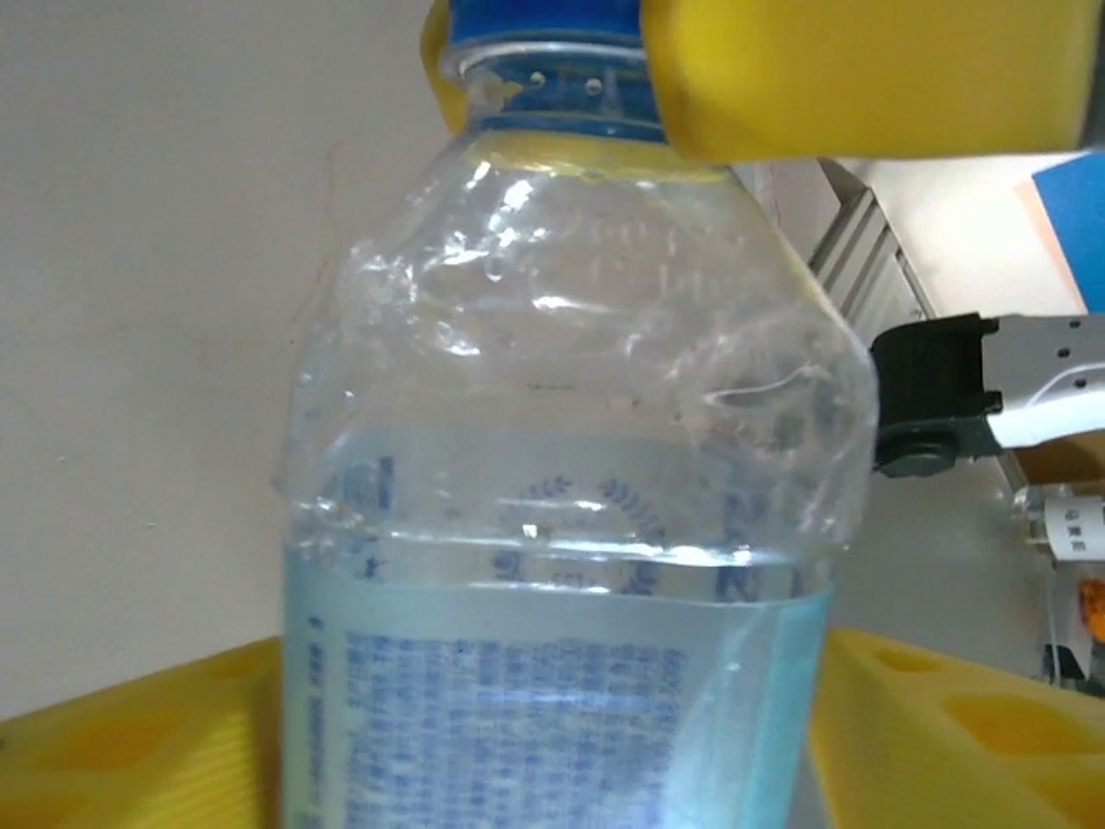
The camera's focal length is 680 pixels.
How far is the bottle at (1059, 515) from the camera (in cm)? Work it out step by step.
Actual size: about 8.2 cm
Edges: (1059, 484), (1059, 560)
Size in pixels = 560 - 484 = 76 px
Distance from the camera = focal length * actual size / size in pixels = 680 * 8.2 / 76 = 73.4 cm
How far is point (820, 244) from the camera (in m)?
0.595
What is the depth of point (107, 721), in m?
0.071
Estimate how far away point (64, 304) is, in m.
0.240
